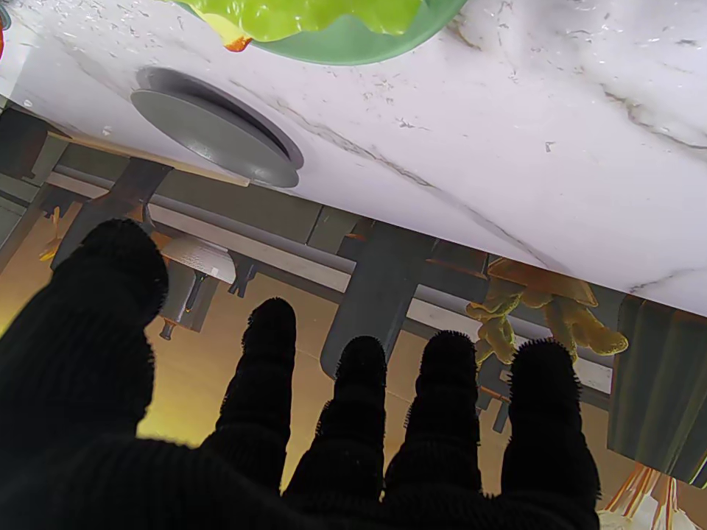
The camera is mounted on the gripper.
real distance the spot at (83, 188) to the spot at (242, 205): 39.3 centimeters
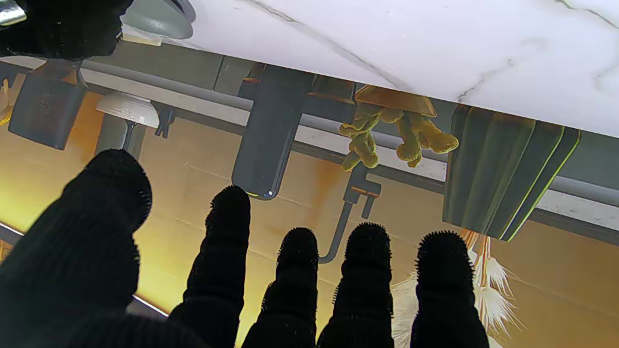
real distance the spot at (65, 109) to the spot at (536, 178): 83.8 centimeters
